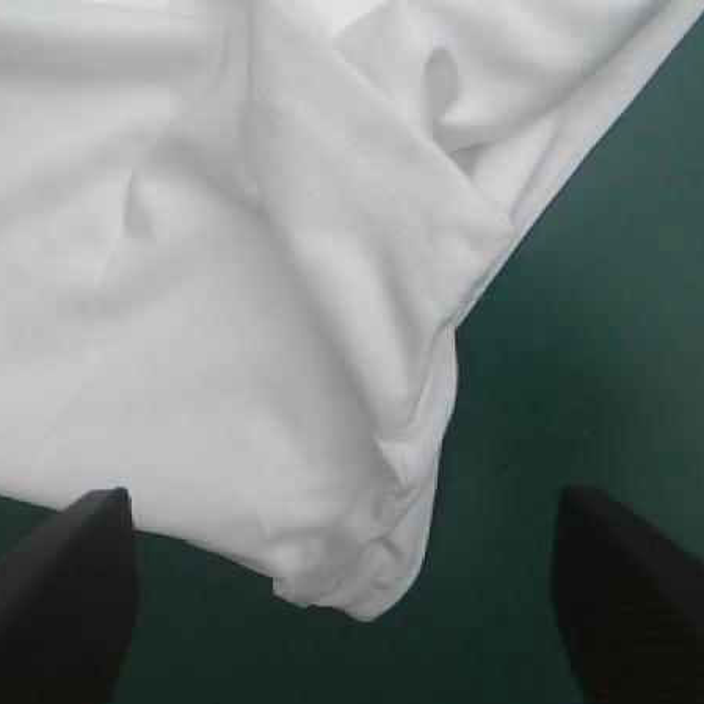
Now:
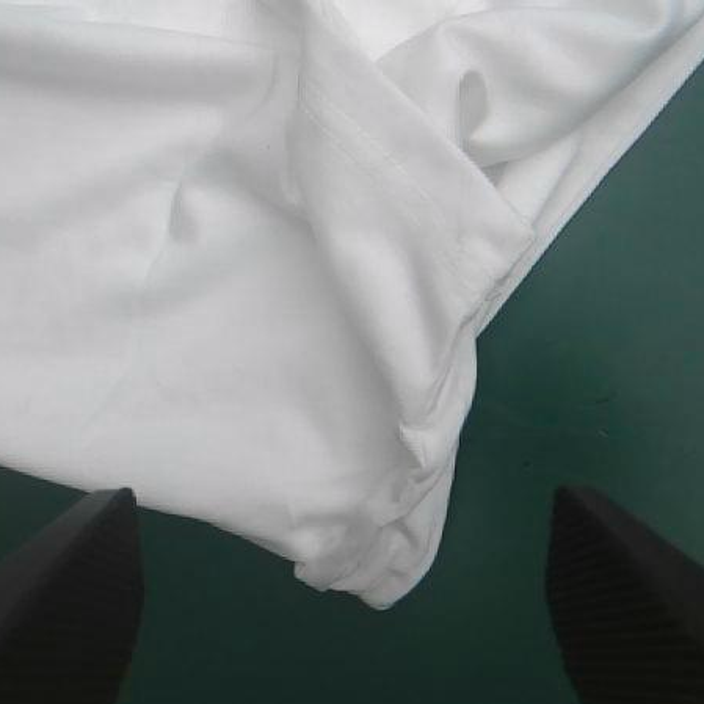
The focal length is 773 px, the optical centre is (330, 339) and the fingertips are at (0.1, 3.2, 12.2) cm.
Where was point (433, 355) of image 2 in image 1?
[408, 363]
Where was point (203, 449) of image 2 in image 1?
[170, 461]
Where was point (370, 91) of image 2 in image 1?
[326, 75]
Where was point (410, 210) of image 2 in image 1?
[376, 206]
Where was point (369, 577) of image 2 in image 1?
[352, 592]
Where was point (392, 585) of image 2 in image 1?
[377, 598]
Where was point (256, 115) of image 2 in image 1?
[209, 97]
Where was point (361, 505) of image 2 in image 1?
[340, 517]
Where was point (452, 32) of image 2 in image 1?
[416, 3]
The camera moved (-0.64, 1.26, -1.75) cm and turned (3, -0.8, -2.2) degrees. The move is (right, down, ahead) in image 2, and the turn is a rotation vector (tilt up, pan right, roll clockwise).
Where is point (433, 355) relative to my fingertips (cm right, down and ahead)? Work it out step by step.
Match in image 1: (408, 363)
Lens distortion: small
With the camera's turn undone = (408, 363) rotated by (-3, 0.8, 2.2) degrees = (417, 407)
Disparity in y = 407 - 355 = 52 px
Pixels from centre = 407 - 339 = 68 px
Depth = (focal length · move down - pixels from centre · move ahead) / disparity = (773 · 1.26 - 68 · (-1.75)) / 52 = (973.98 - (-119)) / 52 = 1092.98 / 52 = 21.0 cm
Right of the camera = (x - centre x) · depth / focal length = (433 - 330) · 21.0 / 773 = 2.8 cm
Down from the camera = (y - centre y) · depth / focal length = (355 - 339) · 21.0 / 773 = 0.4 cm
From the fingertips = (right, down, depth) - fingertips = (2.8, 0.4, 21.0) - (0.1, 3.2, 12.2) = (2.7, -2.8, 8.8) cm
Between the fingers? no
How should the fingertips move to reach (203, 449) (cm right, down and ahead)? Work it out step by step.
Match in image 1: (170, 461)
Lens distortion: small
With the camera's turn undone = (170, 461) rotated by (-3, 0.8, 2.2) degrees = (174, 496)
Disparity in y = 496 - 449 = 47 px
Pixels from centre = 496 - 339 = 157 px
Depth = (focal length · move down - pixels from centre · move ahead) / disparity = (773 · 1.26 - 157 · (-1.75)) / 47 = (973.98 - (-274.75)) / 47 = 1248.73 / 47 = 26.6 cm
Right of the camera = (x - centre x) · depth / focal length = (203 - 330) · 26.6 / 773 = -4.4 cm
Down from the camera = (y - centre y) · depth / focal length = (449 - 339) · 26.6 / 773 = 3.8 cm
From the fingertips = (right, down, depth) - fingertips = (-4.4, 3.8, 26.6) - (0.1, 3.2, 12.2) = (-4.5, 0.6, 14.4) cm
Between the fingers? no
